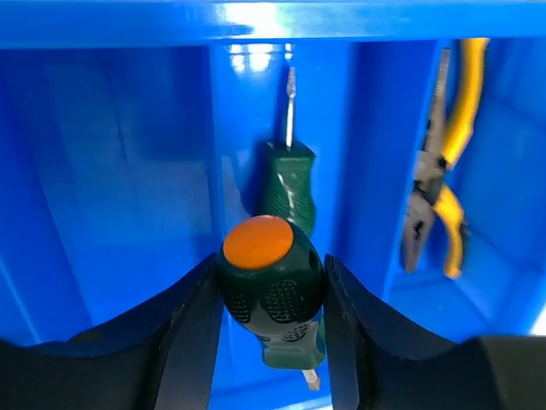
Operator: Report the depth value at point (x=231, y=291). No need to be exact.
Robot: 5in
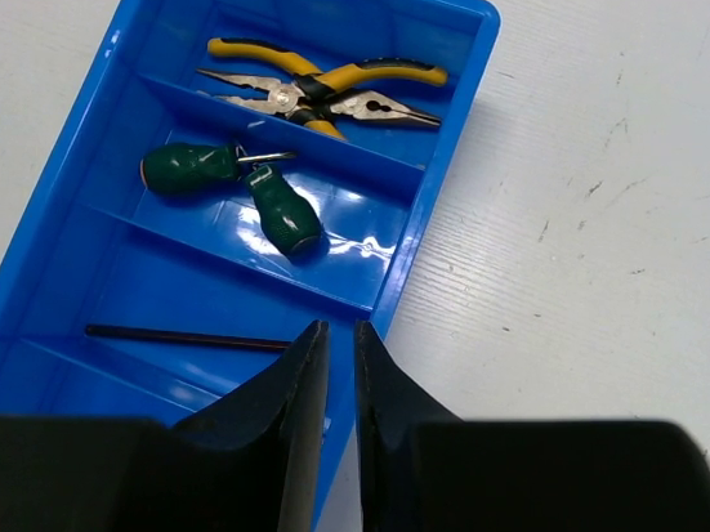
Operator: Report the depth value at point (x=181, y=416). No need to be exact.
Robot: 13in
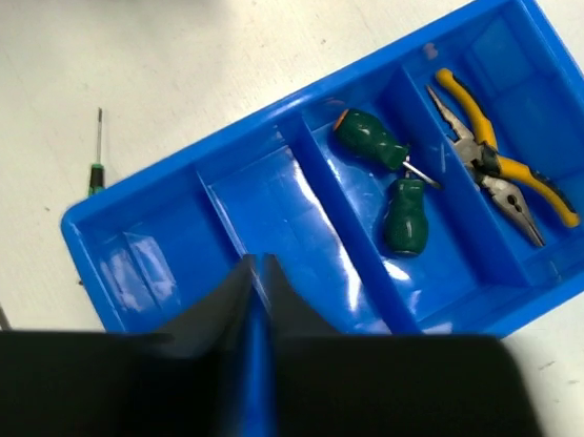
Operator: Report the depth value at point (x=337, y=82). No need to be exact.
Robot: 10in
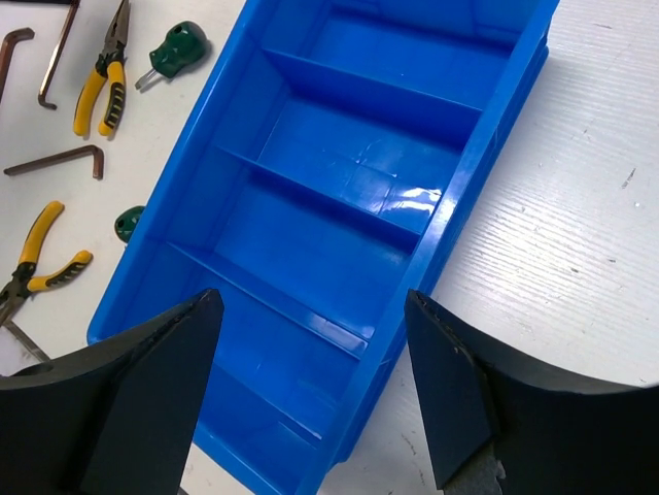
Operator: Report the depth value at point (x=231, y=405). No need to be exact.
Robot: 11in
